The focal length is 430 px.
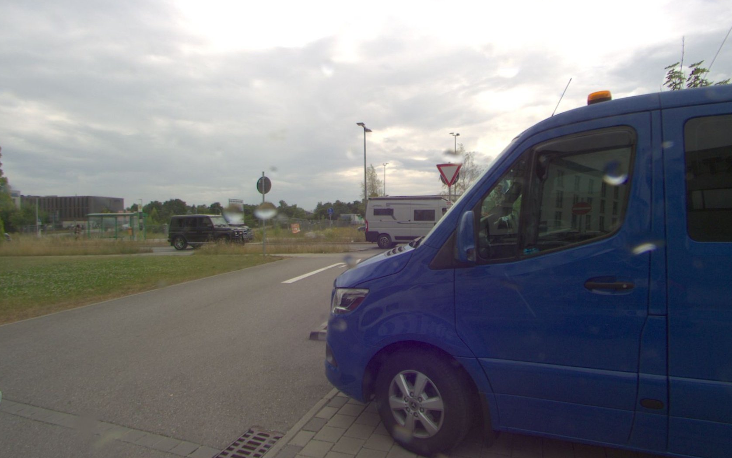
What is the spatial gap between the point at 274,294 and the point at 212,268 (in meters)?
4.80

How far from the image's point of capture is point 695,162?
2.19 meters

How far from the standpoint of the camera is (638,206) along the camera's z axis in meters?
2.30

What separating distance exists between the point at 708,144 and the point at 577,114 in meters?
0.66

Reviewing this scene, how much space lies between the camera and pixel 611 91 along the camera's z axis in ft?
8.20

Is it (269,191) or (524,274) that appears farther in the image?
(269,191)

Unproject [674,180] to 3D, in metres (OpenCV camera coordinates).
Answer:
(1.66, -0.25, 2.25)

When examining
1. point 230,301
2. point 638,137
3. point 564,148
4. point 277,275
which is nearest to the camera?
point 638,137

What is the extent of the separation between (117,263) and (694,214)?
1441 cm

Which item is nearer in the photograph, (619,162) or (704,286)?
(704,286)

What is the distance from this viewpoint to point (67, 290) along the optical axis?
8.76 meters

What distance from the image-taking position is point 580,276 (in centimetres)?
242

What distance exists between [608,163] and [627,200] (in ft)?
0.75

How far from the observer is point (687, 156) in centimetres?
222

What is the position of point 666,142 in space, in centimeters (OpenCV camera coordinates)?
(163, -45, 227)

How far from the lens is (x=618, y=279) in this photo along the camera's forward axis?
7.56 ft

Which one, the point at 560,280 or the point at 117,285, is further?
the point at 117,285

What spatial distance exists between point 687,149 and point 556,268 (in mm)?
899

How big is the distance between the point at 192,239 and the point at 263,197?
11994 mm

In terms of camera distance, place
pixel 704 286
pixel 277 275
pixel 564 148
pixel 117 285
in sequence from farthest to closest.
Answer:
1. pixel 277 275
2. pixel 117 285
3. pixel 564 148
4. pixel 704 286

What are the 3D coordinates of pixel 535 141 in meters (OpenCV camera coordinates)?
(1.03, -0.51, 2.57)

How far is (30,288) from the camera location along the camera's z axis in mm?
8847

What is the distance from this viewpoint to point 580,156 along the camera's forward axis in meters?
2.44
